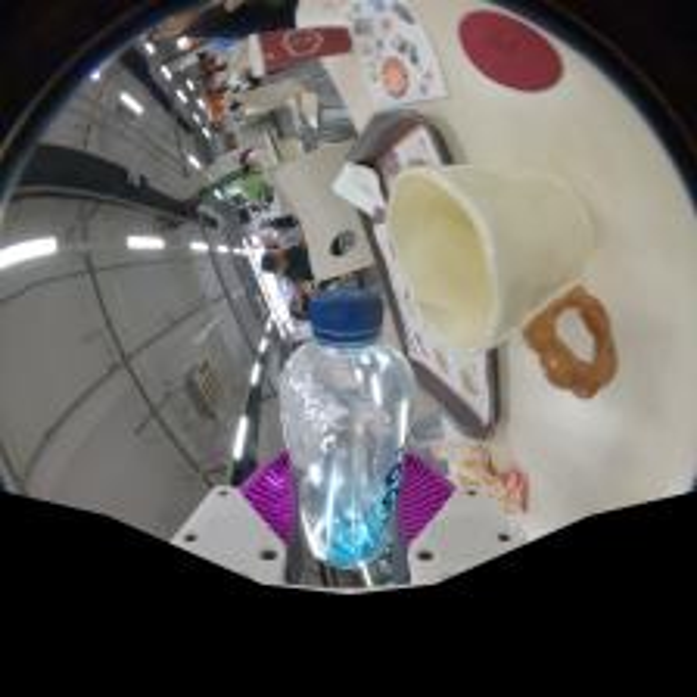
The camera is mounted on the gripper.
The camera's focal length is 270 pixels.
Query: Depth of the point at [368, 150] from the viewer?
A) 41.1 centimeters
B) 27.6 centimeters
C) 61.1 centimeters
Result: B
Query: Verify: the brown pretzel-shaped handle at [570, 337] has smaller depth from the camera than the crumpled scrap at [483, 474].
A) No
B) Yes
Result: B
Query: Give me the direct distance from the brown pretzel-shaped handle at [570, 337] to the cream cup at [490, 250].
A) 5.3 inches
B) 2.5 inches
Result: A
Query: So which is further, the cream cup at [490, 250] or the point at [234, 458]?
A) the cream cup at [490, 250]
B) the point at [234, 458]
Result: B
